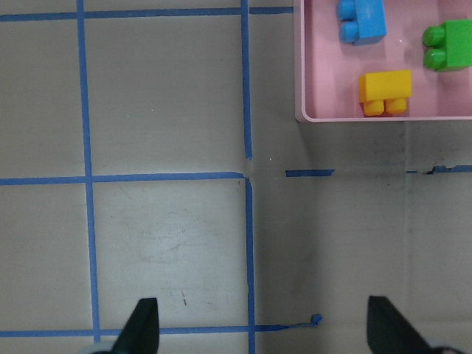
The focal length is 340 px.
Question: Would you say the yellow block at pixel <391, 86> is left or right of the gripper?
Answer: Right

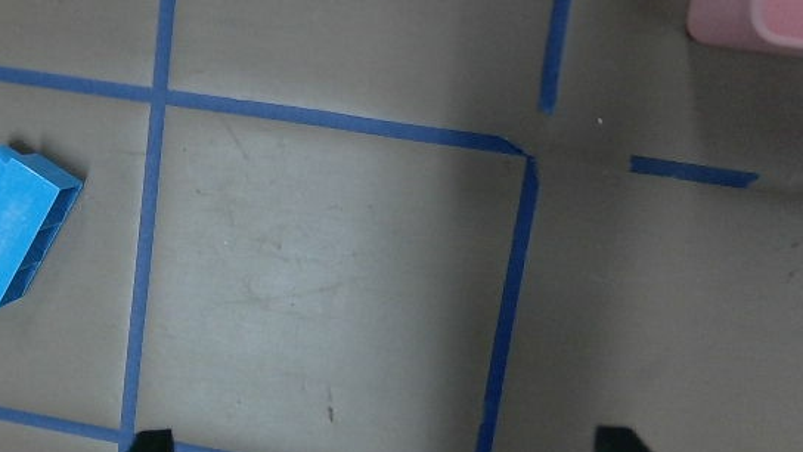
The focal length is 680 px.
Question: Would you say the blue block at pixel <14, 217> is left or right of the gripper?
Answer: Left

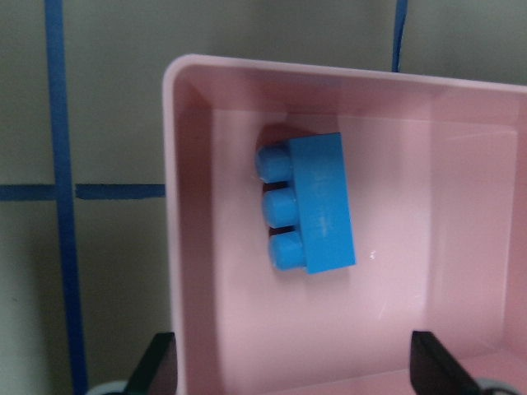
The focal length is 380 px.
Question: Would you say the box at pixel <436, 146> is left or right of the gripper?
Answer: Right

